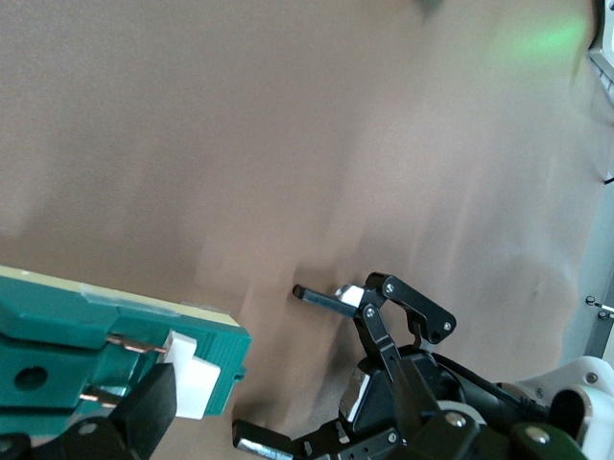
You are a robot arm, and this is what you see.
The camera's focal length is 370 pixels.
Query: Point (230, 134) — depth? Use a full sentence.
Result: Relative to the camera, point (230, 134) sits at a depth of 19.4 cm.
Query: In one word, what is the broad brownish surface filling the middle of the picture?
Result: Table
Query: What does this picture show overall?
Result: A teal device with copper-coloured metal parts sits at the left of a brownish tabletop, with black jointed robot hardware along the bottom.
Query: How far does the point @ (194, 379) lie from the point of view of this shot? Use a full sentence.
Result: As far as I can tell, the point @ (194, 379) is 16.0 cm from the camera.
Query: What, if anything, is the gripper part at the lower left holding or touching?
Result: Possibly the teal device; contact is unclear
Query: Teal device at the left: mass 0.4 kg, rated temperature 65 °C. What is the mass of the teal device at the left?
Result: 0.4 kg
